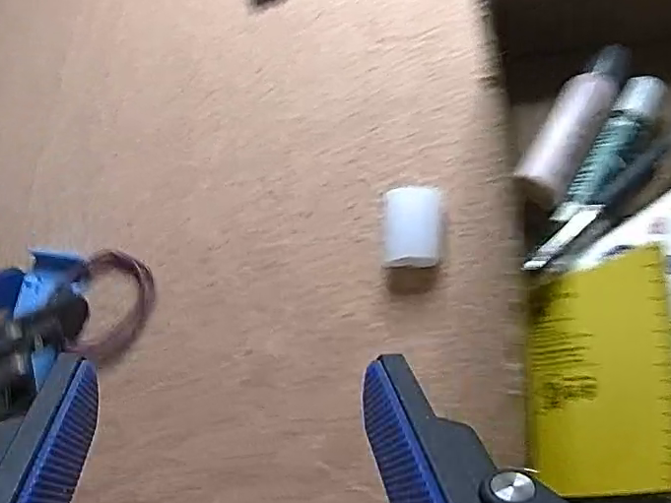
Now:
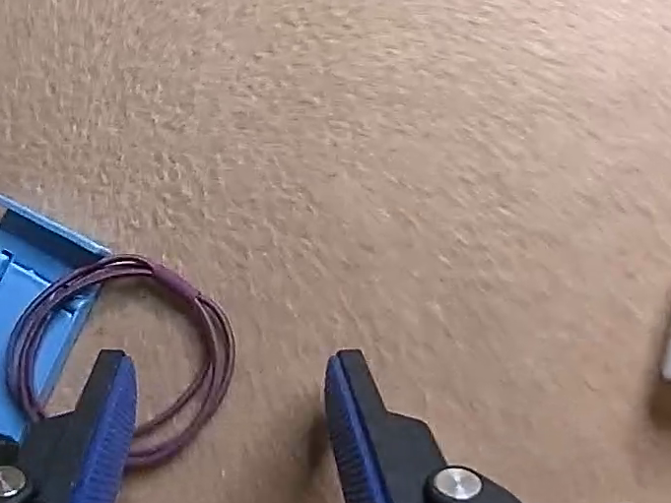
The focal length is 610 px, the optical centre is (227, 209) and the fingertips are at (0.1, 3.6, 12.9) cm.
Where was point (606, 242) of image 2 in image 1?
[340, 204]
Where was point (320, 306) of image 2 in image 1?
[189, 285]
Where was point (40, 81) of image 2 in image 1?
[41, 215]
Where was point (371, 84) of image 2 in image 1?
[202, 166]
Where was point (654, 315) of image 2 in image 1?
[378, 234]
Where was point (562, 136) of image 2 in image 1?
[306, 158]
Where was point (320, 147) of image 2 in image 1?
[181, 206]
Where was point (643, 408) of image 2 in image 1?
[385, 290]
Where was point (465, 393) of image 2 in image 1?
[270, 307]
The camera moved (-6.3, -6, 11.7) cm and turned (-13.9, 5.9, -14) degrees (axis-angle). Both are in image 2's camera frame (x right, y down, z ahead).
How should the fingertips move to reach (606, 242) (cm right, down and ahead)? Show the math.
Match in image 1: (340, 204)
Lens distortion: too large to triangulate
Depth ≈ 12.4 cm
Right of the camera ≈ 9.0 cm
Down from the camera ≈ 0.8 cm
From the fingertips = (right, down, depth) - fingertips = (9.0, 0.8, 12.4) - (0.1, 3.6, 12.9) = (8.9, -2.8, -0.5) cm
Between the fingers? no
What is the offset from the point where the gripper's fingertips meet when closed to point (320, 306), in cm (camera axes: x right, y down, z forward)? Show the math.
Match in image 1: (189, 285)
Lens distortion: small
Corrected for the turn = (189, 285) rotated by (13.9, -5.9, 14) degrees = (126, 118)
Disparity in x = 126 - 320 = -194 px
Pixels from centre = 126 - 227 = -101 px
Depth = (focal length × move right - pixels from centre × move ahead) / disparity = (610 × (-6.3) - (-101) × 11.7) / (-194) = (-3843 - (-1181.7)) / (-194) = -2661.3 / (-194) = 13.7 cm
Right of the camera = (x - centre x) × depth / focal length = (320 - 227) × 13.7 / 610 = 2.1 cm
Down from the camera = (y - centre y) × depth / focal length = (306 - 209) × 13.7 / 610 = 2.2 cm
From the fingertips = (right, down, depth) - fingertips = (2.1, 2.2, 13.7) - (0.1, 3.6, 12.9) = (2.0, -1.4, 0.8) cm
Between the fingers? maybe
